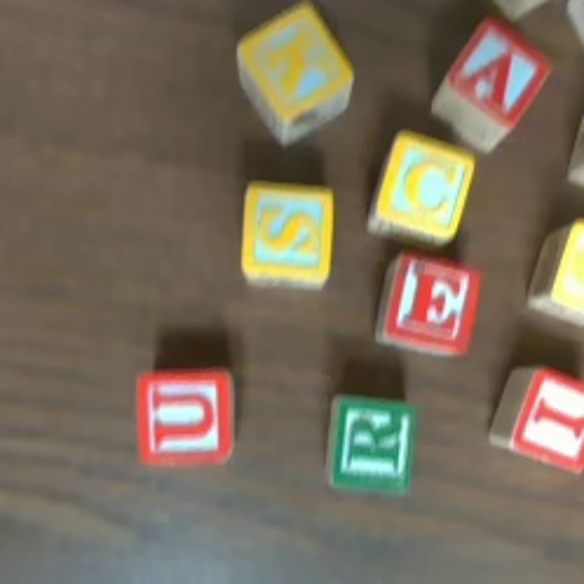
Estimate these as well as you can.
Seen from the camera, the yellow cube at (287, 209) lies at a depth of 0.260 m.
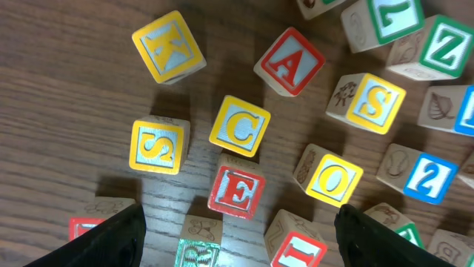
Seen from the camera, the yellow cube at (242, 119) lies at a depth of 0.143 m.
